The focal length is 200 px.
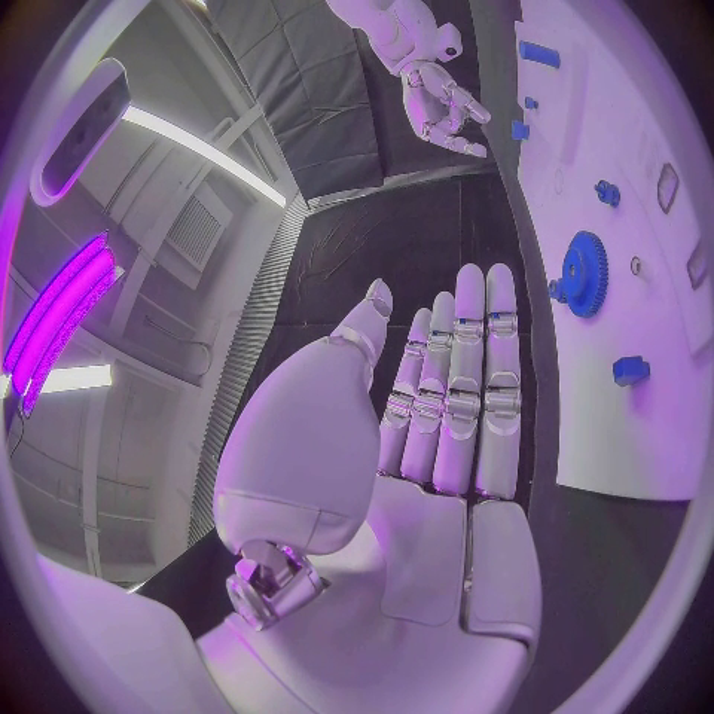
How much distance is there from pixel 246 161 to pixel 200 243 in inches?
40.58

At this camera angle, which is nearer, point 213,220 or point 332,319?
point 332,319

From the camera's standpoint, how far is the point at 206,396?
144.6 cm

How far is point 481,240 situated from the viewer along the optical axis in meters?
0.740

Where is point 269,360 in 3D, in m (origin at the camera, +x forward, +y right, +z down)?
(1.127, -0.536, -0.002)

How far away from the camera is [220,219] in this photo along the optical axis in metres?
1.757

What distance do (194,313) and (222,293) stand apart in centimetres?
35.2

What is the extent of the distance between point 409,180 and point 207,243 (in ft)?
6.840

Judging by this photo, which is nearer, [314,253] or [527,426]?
[527,426]

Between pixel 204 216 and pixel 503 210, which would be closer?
pixel 503 210

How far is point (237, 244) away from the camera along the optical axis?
186.8 cm

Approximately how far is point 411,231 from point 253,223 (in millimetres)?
1989

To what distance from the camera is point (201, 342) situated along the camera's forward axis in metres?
1.596

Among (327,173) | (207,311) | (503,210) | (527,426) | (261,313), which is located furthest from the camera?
(207,311)

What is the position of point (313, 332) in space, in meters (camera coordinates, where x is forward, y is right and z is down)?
(1.021, -0.243, -0.120)

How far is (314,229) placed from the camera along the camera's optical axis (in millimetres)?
1293

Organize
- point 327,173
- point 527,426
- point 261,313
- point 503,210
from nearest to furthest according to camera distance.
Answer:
point 527,426
point 503,210
point 327,173
point 261,313

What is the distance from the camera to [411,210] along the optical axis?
3.134ft

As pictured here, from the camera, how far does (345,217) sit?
1.172 metres

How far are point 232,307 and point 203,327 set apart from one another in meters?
0.369

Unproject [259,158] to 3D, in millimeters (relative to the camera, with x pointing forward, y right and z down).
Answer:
(1925, -1308, -2121)

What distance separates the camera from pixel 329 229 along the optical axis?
47.50 inches

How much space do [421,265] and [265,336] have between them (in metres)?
1.021
